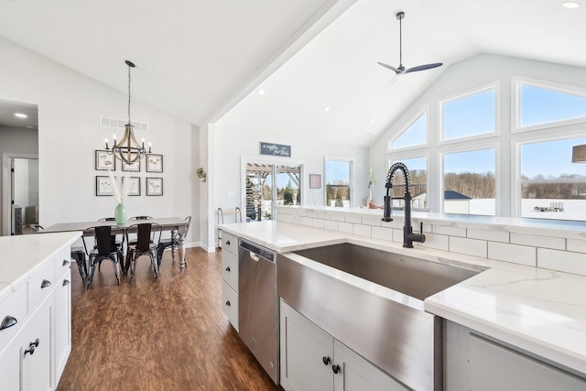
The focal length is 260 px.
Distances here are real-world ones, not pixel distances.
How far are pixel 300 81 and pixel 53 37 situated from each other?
3.94 m

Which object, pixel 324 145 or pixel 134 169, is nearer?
pixel 134 169

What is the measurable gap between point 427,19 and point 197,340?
5.67 metres

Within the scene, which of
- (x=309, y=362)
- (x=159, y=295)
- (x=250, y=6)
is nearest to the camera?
(x=309, y=362)

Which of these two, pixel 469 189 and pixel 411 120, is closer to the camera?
pixel 469 189

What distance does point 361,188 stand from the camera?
27.8 feet

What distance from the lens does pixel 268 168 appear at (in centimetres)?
662

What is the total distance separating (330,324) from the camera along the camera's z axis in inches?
44.5

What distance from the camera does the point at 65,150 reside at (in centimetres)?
474

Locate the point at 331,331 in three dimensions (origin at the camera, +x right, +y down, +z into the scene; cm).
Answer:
(17, 59, 112)

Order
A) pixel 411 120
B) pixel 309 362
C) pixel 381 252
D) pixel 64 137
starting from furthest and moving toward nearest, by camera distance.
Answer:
pixel 411 120
pixel 64 137
pixel 381 252
pixel 309 362

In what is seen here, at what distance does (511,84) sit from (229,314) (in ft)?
22.3

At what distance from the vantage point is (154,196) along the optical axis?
5.52 m

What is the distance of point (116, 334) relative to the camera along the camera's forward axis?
2273 mm

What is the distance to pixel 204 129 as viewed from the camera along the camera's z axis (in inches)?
219

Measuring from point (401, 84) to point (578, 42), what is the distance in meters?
3.12

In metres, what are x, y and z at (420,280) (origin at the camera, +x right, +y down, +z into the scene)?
(0.66, 0.44, 1.34)

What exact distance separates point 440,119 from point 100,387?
25.5 feet

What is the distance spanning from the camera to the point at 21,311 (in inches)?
40.2

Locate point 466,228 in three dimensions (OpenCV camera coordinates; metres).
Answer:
(0.84, 0.16, 1.26)

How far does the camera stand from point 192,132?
19.4 feet

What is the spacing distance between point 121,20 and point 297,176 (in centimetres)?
486

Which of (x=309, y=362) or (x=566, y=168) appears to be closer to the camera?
(x=309, y=362)
